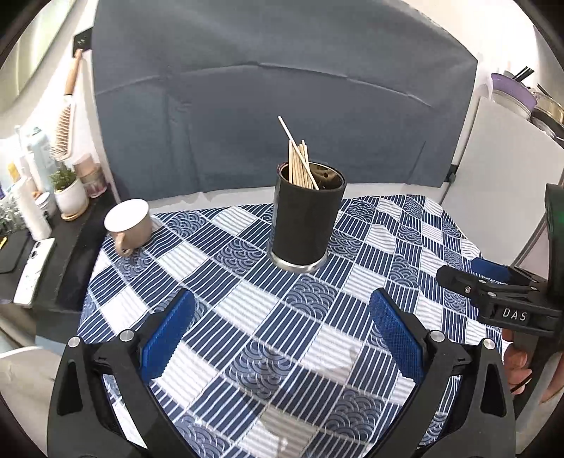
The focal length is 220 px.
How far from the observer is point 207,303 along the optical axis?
313mm

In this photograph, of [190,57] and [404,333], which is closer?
[404,333]

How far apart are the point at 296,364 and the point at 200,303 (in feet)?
0.566

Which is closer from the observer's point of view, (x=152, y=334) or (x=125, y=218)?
(x=152, y=334)

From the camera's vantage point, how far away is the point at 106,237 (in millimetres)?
380

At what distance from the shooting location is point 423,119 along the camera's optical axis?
514 millimetres

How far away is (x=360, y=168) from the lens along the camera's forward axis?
0.601 meters

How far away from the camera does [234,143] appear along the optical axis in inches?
18.33

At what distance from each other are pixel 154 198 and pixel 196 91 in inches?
11.47

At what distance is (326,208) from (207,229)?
0.259 m

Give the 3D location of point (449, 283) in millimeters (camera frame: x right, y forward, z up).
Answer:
(140, 136, -45)

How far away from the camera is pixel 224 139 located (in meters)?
0.452

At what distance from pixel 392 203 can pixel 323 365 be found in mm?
495

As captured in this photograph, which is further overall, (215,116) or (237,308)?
(215,116)

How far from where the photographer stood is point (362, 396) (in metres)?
0.219

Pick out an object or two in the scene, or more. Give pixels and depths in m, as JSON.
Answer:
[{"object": "black holder", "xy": [305, 221], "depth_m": 0.315}]

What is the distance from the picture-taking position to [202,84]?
35.1 centimetres

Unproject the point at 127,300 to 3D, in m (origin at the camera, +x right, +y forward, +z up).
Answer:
(-0.261, 0.287, -0.120)
